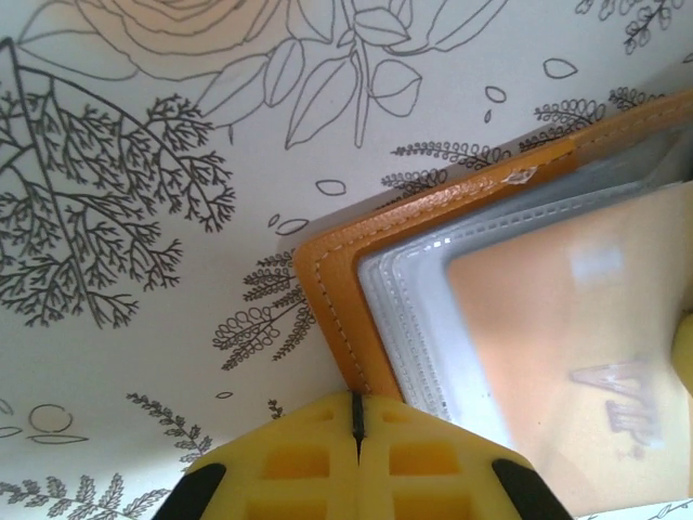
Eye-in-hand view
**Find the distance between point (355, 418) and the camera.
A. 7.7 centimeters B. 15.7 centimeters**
A. 7.7 centimeters

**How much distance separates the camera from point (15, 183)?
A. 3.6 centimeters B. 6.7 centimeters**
B. 6.7 centimeters

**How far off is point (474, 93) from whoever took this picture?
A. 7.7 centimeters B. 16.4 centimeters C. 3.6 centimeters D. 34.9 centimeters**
A. 7.7 centimeters

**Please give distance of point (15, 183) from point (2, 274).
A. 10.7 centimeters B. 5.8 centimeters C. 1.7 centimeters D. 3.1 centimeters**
C. 1.7 centimeters

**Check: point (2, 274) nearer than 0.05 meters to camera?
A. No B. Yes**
A. No

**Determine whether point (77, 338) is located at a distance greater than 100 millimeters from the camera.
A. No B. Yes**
A. No

